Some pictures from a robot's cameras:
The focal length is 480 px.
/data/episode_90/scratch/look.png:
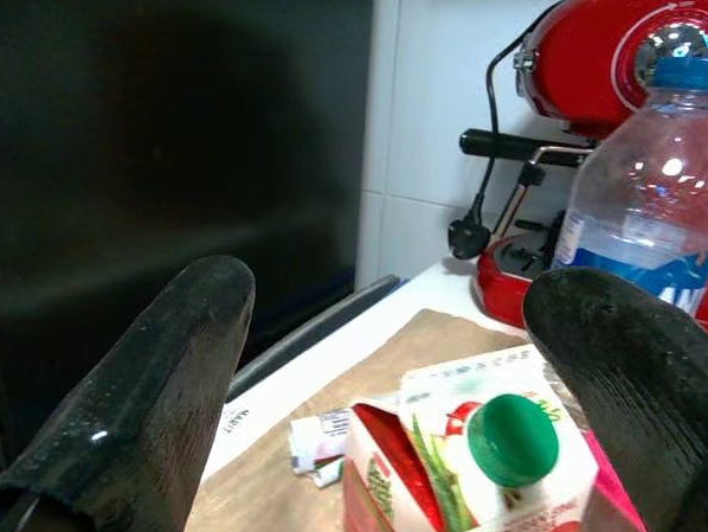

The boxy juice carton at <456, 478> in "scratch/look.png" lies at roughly 0.136m from the camera.
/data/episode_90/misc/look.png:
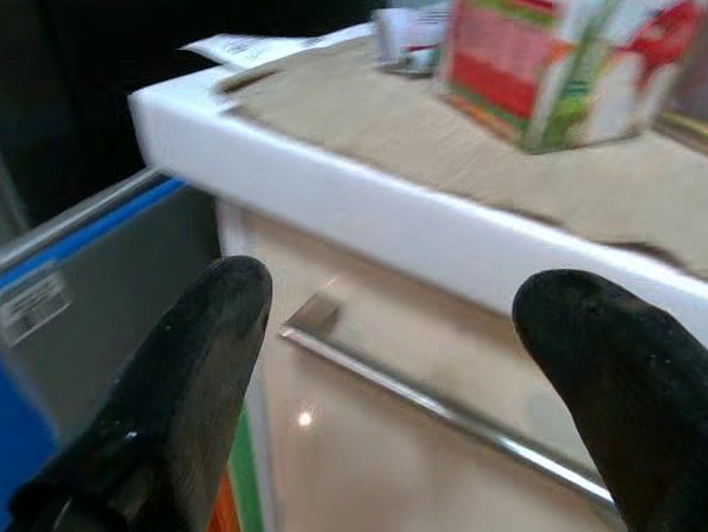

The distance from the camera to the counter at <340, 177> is 0.167m.
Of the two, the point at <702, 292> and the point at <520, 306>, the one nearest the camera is the point at <520, 306>.
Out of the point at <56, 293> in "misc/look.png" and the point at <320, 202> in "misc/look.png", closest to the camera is the point at <320, 202> in "misc/look.png".
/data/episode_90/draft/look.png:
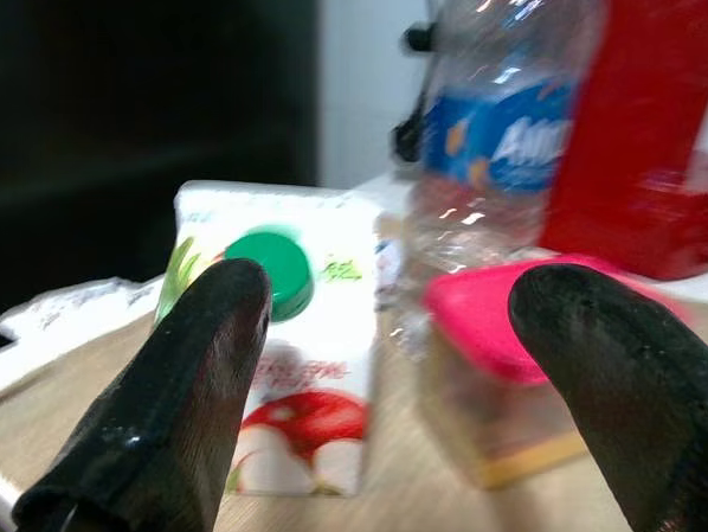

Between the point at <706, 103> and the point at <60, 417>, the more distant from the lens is the point at <706, 103>.
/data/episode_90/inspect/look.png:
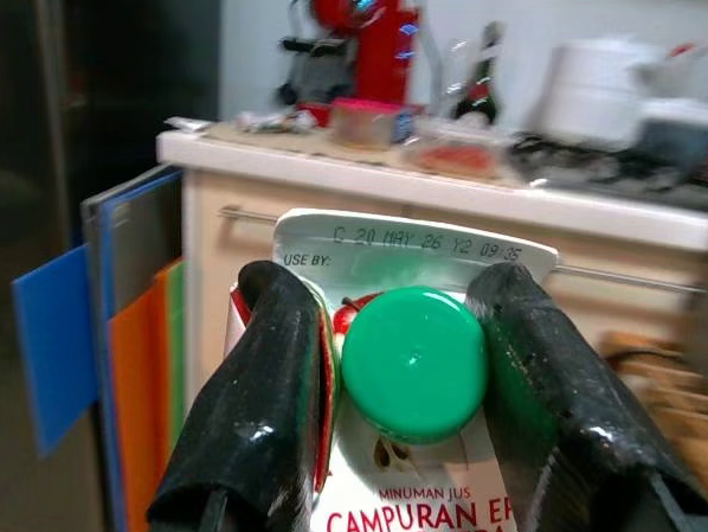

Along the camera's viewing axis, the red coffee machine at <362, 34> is 0.854m out.
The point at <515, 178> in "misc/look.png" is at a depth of 0.167m.
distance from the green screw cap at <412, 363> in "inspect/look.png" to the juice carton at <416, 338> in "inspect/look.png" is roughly 0.004m
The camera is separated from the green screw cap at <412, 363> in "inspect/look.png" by 0.084m.
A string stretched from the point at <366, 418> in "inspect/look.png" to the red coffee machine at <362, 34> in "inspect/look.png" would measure 0.889m.
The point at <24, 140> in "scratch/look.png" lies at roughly 0.282m from the camera.
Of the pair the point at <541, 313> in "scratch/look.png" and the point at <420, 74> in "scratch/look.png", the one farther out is the point at <420, 74> in "scratch/look.png".
